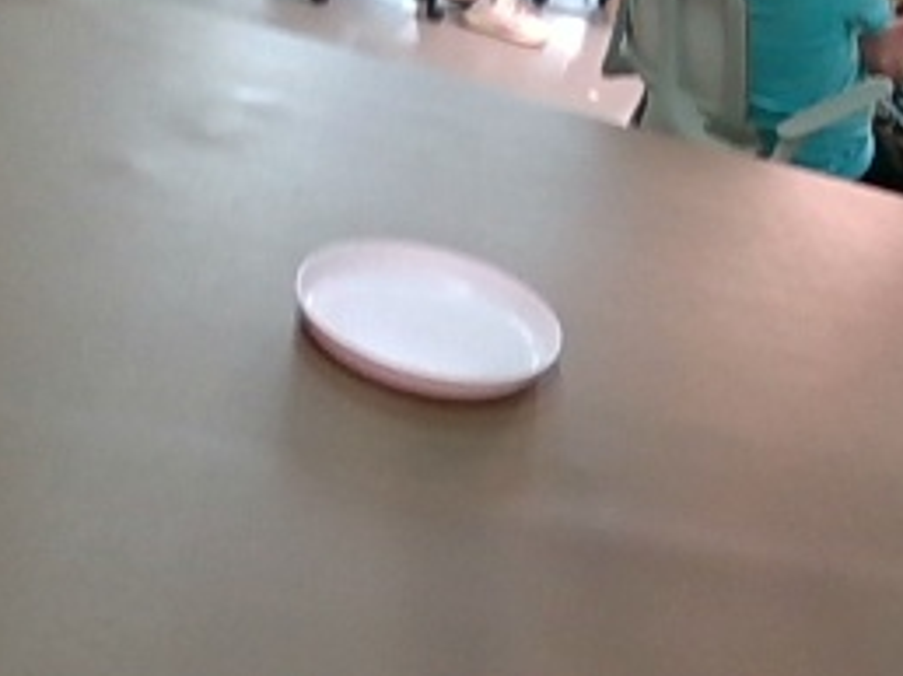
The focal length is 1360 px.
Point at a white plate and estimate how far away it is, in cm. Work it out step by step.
Location: (425, 316)
Opposite edges: (300, 278), (556, 363)
Apparent size = sqrt((556 - 300)**2 + (363 - 278)**2) = 270 px
Real size ~ 18.8 cm
Distance from the camera = focal length * real size / apparent size = 1360 * 18.8 / 270 = 94.7 cm
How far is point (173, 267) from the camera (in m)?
0.942
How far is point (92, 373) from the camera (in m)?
0.797
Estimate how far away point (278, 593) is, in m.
0.674
